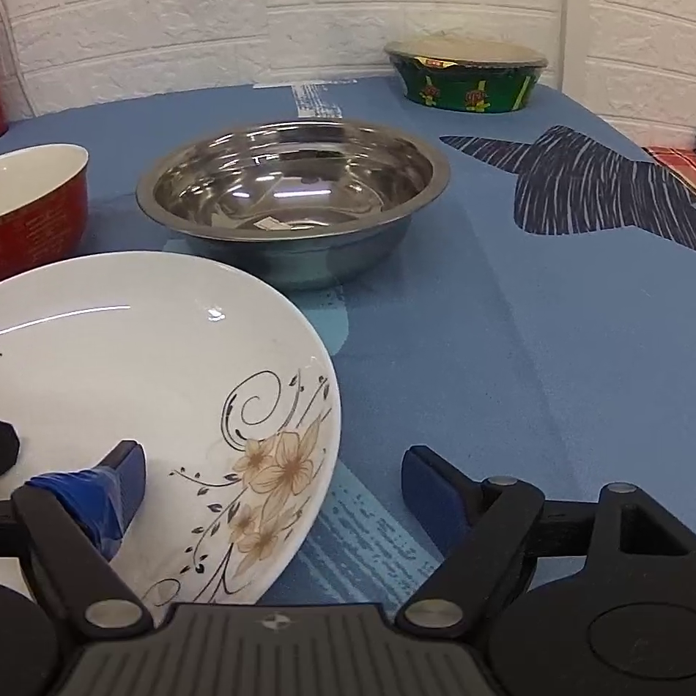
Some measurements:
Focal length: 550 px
The steel bowl is at a depth of 29 cm.
For the steel bowl, the width is 12 cm.
